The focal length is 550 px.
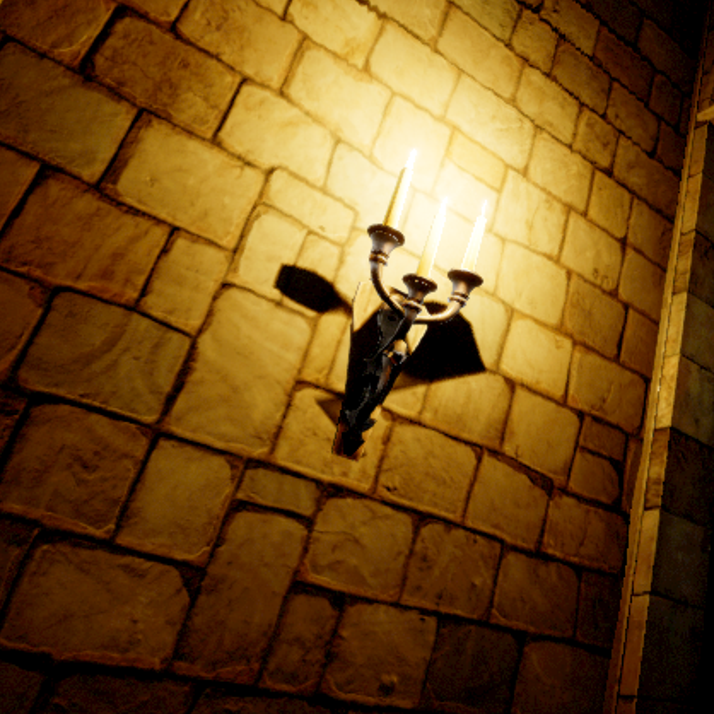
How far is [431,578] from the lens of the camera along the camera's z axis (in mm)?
1938

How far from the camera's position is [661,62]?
2895 mm

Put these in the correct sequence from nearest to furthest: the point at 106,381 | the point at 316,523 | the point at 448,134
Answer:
the point at 106,381, the point at 316,523, the point at 448,134

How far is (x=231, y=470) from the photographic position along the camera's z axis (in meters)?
1.73

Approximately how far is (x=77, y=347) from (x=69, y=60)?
861 mm

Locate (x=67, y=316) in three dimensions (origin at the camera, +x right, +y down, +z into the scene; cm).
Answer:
(-79, -12, 161)

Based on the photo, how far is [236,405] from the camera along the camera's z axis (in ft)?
5.75

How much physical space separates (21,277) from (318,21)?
1379 millimetres

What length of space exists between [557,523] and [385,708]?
929mm

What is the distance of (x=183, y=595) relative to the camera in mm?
1638

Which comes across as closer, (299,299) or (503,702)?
(299,299)

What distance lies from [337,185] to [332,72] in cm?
45

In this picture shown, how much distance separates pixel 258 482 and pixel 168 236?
806 mm

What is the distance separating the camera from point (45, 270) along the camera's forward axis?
1.60 meters

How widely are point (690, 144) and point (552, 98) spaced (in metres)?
0.99

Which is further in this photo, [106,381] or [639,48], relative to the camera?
[639,48]

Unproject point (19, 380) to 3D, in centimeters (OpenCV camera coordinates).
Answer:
(-88, 6, 155)

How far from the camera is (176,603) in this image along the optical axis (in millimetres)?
1636

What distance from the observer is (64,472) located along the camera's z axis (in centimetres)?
156

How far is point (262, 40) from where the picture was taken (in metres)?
1.93

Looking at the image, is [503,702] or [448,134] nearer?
[503,702]

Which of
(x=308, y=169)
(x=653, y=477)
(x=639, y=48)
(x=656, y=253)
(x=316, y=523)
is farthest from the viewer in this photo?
(x=639, y=48)

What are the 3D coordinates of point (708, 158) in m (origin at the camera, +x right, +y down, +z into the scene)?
(1.94, -1.10, 2.78)
